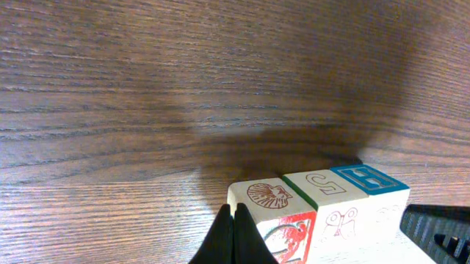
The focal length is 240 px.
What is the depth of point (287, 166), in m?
0.128
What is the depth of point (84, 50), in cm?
8.1
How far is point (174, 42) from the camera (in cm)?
9.0
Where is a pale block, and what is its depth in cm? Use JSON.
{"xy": [283, 213], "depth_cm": 9.5}
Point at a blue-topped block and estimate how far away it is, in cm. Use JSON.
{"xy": [369, 180], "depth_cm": 12.5}
